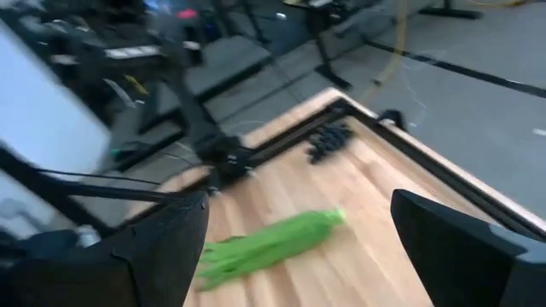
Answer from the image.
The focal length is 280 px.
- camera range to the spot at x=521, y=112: 64.3in.
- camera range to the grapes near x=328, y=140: 26.2in.
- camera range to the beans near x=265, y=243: 20.1in.
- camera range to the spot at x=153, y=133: 43.4in.
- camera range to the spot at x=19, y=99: 104.2in.
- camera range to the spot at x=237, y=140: 32.3in.
